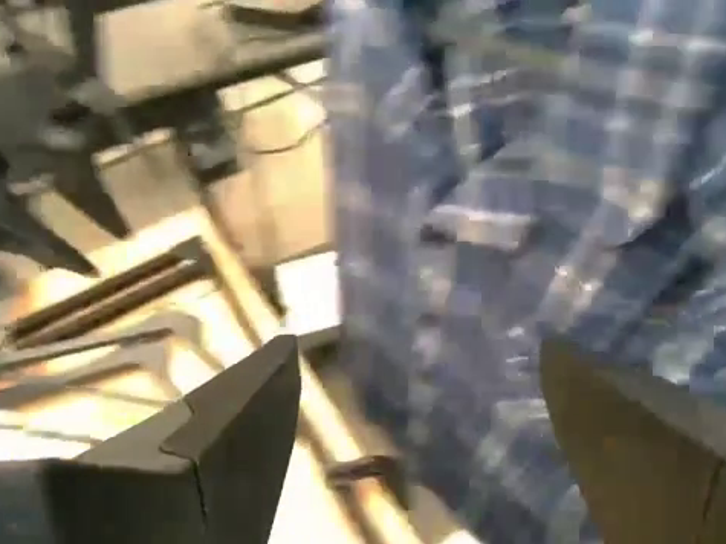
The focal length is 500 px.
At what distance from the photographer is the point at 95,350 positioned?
2.305 feet

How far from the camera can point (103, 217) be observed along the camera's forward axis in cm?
38.0

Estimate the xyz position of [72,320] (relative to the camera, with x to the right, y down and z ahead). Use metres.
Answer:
(-0.417, 0.069, 0.717)

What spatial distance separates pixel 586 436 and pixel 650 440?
0.058ft

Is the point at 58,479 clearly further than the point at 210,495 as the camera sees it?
No

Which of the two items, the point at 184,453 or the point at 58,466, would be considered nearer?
the point at 58,466

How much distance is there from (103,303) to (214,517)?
761 mm

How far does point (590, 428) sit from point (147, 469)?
0.235 ft

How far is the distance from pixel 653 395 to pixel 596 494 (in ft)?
0.072

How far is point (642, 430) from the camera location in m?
0.070

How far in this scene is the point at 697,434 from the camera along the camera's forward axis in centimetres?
6.2

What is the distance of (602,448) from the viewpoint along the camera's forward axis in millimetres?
80

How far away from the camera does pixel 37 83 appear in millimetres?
281

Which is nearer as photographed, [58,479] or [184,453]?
[58,479]

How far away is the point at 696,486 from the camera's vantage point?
60mm

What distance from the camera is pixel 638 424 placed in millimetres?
71

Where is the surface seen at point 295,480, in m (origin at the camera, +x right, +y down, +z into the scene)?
(-0.071, 0.223, 0.527)

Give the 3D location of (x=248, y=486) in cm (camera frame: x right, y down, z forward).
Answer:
(-1.7, 3.1, 7.2)

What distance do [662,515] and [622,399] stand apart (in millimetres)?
16

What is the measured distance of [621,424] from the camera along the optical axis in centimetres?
7.5
